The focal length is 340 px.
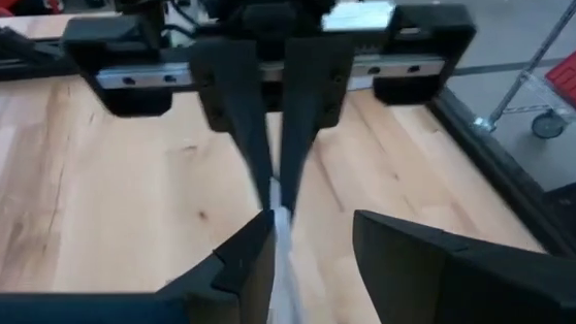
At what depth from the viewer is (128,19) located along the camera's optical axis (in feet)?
0.480

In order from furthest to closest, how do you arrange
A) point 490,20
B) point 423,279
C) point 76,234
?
point 490,20 > point 76,234 > point 423,279

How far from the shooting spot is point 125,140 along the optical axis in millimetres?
383

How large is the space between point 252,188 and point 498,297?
31.0 cm

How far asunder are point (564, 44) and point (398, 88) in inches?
101.09

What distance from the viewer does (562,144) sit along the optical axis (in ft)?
5.041

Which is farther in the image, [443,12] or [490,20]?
[490,20]

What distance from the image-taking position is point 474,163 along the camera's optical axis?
402mm

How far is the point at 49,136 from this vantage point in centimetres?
37.9

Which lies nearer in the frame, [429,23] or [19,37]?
[429,23]

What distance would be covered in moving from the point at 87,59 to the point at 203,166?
21.9 centimetres

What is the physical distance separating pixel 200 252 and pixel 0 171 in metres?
0.237

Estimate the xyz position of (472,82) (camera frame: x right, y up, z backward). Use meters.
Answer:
(1.020, 0.443, -1.861)

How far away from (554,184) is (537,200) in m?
1.327

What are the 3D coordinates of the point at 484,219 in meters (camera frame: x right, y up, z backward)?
(0.206, -0.060, -0.351)

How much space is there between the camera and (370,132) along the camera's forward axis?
426 mm

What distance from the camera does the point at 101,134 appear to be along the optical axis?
38.8 cm

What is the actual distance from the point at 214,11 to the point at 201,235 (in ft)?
0.710

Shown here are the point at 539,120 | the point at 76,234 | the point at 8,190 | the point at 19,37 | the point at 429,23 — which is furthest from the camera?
the point at 539,120

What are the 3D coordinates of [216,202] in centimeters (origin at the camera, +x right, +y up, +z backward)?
(-7.3, -4.2, -33.7)

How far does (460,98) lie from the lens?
174.7 centimetres

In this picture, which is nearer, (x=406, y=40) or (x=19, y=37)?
(x=406, y=40)

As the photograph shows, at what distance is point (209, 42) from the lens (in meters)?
0.136
